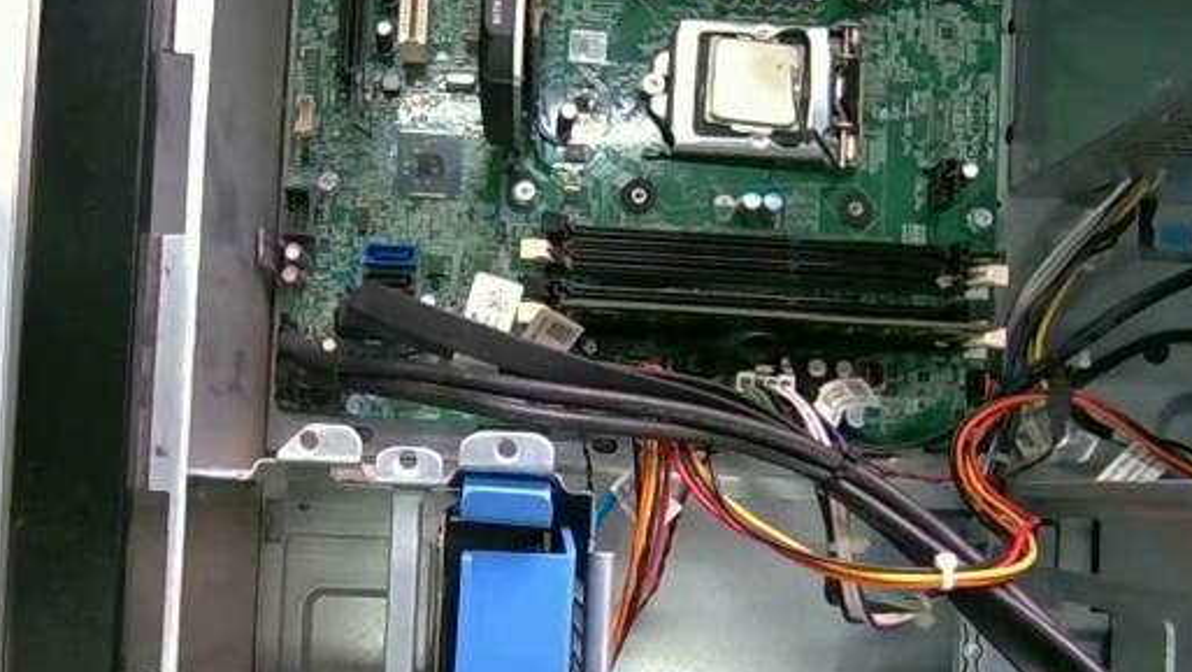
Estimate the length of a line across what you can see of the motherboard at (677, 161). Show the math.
Real span ≈ 24.5 cm
Endpoints: (287, 151), (998, 171)
Span in pixels = √((998 − 287)² + (171 − 151)²) = 711 px
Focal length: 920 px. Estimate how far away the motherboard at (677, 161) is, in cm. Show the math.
Depth = focal length × real span ÷ span in pixels = 920 × 24.5 ÷ 711 = 31.7 cm
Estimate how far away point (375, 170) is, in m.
0.310
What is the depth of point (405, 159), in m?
0.310
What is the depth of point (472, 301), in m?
0.240
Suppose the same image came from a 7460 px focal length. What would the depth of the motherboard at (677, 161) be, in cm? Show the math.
Depth = focal length × real span ÷ span in pixels = 7460 × 24.5 ÷ 711 = 257.1 cm
